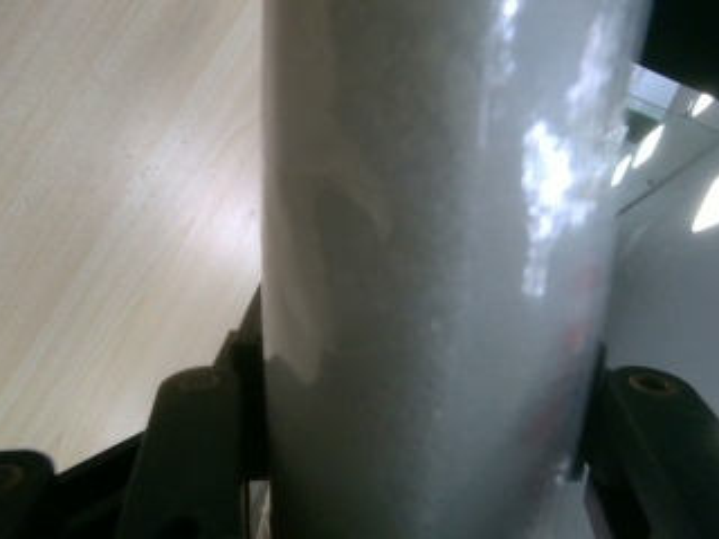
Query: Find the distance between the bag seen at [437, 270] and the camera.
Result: roughly 5.9 cm
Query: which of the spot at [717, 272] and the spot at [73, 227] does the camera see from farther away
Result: the spot at [717, 272]
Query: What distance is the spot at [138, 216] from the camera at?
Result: roughly 22.2 cm
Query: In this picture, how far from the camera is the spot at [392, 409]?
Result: roughly 6.4 cm
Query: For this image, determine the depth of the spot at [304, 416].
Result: roughly 6.9 cm
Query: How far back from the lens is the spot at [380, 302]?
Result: roughly 6.0 cm
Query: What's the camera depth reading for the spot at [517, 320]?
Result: roughly 6.3 cm
